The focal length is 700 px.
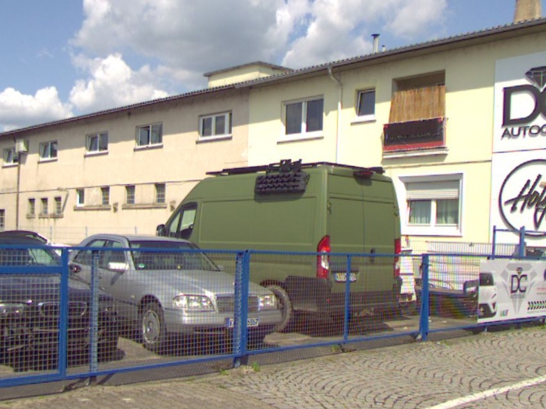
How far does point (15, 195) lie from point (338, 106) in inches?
894

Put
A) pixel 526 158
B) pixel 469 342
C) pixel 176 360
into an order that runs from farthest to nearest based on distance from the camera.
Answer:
pixel 526 158, pixel 469 342, pixel 176 360

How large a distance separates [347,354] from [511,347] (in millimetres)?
2820

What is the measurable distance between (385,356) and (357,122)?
1553cm

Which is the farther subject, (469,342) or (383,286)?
(469,342)

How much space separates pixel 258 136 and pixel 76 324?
65.8ft

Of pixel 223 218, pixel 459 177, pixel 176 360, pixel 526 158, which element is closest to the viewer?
pixel 176 360

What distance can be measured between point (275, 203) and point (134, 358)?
3908 mm

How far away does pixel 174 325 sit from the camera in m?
8.19

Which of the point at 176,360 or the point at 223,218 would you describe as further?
the point at 223,218

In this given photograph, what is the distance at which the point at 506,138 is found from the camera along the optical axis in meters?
20.5

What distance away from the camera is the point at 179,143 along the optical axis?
2965cm

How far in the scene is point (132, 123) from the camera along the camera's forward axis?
31916 millimetres

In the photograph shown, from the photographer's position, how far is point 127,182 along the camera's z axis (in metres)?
32.0

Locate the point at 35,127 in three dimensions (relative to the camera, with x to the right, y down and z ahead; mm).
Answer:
(-12900, -4084, 36621)

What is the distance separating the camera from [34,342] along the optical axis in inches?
266

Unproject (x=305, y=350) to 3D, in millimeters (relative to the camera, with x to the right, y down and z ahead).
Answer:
(400, 1823, 9062)

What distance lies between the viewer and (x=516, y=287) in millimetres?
12782

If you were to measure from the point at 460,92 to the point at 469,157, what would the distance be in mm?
1905

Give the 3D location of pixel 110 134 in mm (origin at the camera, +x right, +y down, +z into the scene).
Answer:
(-7886, -3293, 33111)

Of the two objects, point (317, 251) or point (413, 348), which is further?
point (413, 348)

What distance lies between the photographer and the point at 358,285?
31.3 ft

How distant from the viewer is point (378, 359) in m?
8.78
